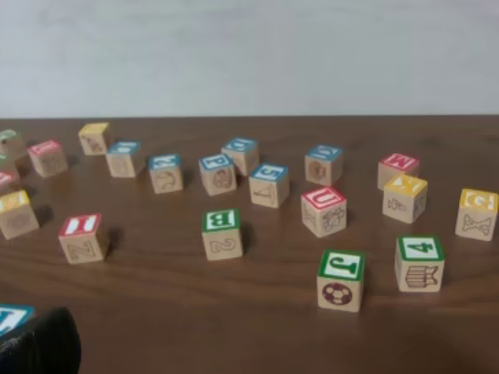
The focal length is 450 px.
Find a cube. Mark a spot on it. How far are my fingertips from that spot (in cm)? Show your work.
Where the fingertips would meet: at (290, 342), depth ≈ 9.5 cm
Cube: at (343, 263), depth ≈ 31.8 cm
Forward = object depth − fingertip depth = 31.8 − 9.5 = 22.3 cm
Right of the fingertips ≈ 3.7 cm
Down from the fingertips ≈ 2.6 cm
Straight-line distance = √(forward² + right² + down²) = √(22.3² + 3.7² + 2.6²) = 22.8 cm
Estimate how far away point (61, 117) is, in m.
0.674
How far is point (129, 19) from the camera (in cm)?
58.8
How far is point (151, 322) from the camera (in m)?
0.320
